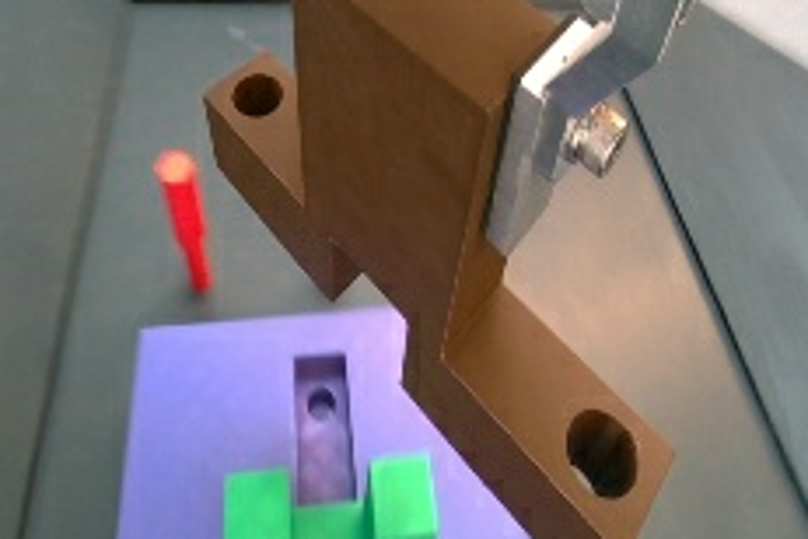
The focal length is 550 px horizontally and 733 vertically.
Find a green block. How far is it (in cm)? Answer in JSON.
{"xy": [260, 502], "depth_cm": 25.8}
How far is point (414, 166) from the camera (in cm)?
13.9
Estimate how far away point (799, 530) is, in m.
0.384
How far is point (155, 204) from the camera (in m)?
0.476
